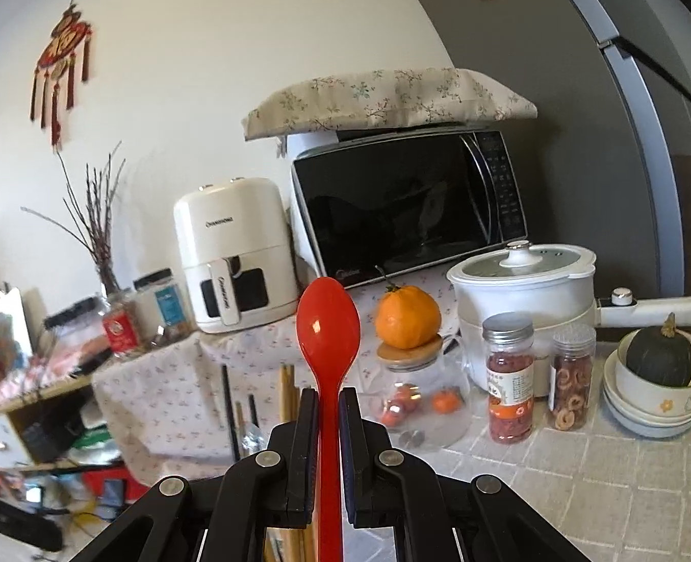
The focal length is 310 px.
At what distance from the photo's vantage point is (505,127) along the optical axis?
744mm

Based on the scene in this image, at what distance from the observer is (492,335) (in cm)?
29.5

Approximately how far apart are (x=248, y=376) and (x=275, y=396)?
0.216 ft

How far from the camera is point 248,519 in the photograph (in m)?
0.051

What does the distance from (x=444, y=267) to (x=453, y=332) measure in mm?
133

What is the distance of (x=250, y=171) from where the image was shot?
2.621 ft

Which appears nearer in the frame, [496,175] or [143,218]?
[496,175]

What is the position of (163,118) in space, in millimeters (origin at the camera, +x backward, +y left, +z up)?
(-727, 523, 499)

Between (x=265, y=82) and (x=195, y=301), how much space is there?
2.182 feet

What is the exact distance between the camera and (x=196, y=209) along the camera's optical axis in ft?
1.800

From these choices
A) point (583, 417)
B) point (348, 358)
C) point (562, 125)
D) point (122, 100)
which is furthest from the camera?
point (122, 100)

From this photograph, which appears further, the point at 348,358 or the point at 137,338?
the point at 137,338

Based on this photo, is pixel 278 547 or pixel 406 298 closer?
pixel 278 547

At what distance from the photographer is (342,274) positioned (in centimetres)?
54.3

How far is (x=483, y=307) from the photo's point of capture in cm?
37.2

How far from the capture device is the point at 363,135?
0.529m

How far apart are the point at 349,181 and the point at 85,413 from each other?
2.858 ft

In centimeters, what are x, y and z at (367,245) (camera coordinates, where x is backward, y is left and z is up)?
(-55.1, -3.9, 6.3)

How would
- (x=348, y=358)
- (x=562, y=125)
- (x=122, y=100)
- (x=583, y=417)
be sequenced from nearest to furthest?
(x=348, y=358), (x=583, y=417), (x=562, y=125), (x=122, y=100)

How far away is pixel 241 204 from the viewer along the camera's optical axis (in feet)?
1.845

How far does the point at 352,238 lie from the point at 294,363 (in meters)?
0.259

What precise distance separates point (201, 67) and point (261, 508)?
1.068 metres

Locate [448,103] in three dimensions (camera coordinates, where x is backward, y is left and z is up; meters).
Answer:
(-0.519, -0.200, 0.348)
